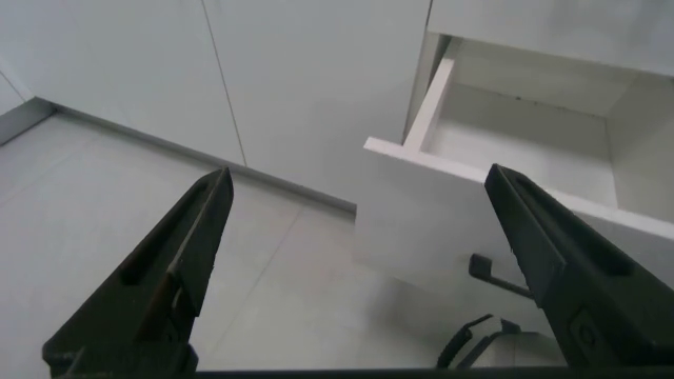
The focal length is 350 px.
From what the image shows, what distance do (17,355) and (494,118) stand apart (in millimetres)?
986

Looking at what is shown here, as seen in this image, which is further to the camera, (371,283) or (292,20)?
(371,283)

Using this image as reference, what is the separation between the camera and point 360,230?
0.40 meters

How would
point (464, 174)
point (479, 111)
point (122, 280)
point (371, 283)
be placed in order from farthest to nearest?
1. point (371, 283)
2. point (479, 111)
3. point (464, 174)
4. point (122, 280)

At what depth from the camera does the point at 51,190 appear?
0.92 m

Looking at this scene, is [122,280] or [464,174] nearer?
[122,280]

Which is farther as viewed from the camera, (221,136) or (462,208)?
(221,136)

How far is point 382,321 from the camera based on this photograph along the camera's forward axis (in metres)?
0.70

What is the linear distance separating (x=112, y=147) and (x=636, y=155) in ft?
3.87

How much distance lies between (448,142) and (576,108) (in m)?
0.25

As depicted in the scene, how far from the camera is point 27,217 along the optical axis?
34.22 inches

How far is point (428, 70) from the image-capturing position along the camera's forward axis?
0.51 metres

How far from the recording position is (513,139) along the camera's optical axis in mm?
567

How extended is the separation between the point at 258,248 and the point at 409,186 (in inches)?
22.25

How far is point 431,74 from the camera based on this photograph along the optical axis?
512mm

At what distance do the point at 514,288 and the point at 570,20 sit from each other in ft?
1.00

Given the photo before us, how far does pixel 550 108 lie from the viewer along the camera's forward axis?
608 mm

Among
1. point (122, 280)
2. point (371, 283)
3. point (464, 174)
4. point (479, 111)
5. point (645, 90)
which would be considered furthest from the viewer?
point (371, 283)

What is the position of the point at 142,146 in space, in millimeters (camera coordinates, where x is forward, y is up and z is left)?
(1018, 128, 547)

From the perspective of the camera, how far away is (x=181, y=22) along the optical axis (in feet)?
2.02

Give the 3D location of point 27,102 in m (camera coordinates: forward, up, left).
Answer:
(1.036, 0.259, 0.892)

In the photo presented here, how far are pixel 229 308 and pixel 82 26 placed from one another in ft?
2.16

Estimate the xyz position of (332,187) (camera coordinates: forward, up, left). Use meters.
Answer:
(0.771, 0.007, 0.000)
